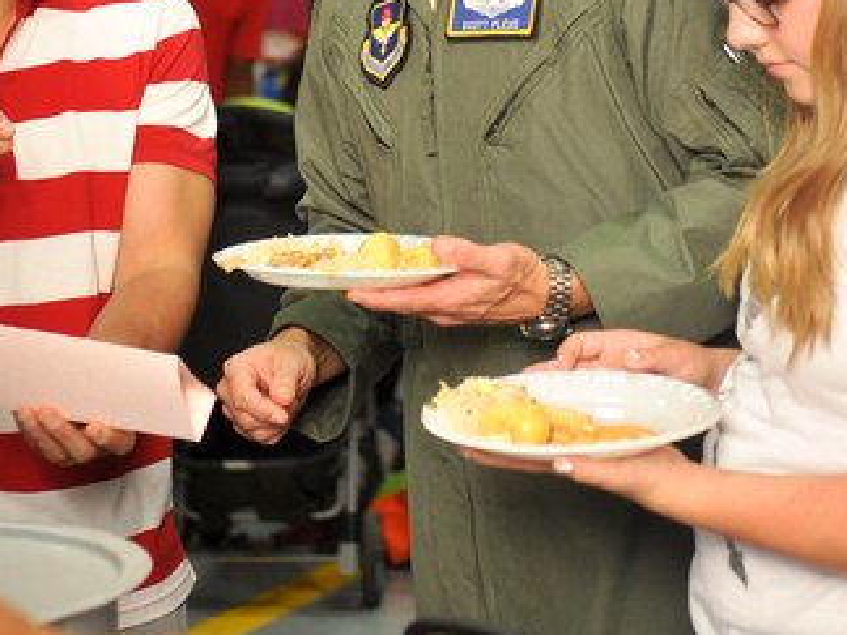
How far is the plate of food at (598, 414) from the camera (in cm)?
209.0
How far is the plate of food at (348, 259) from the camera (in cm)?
238.7
